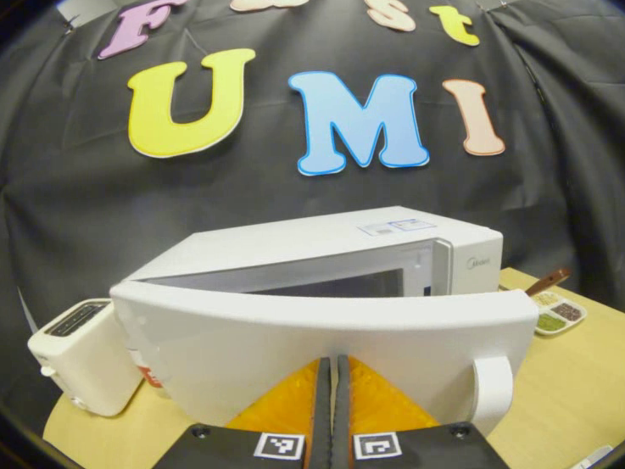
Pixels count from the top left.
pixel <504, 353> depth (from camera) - 12.6 centimetres
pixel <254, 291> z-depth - 26.5 centimetres
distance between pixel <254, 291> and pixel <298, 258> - 5.9 centimetres
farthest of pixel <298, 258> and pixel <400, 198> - pixel <400, 198>
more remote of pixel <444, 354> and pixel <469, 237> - pixel <469, 237>
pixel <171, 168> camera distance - 56.7 centimetres
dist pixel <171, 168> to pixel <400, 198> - 58.6 centimetres
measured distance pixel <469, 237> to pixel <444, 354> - 18.1 centimetres
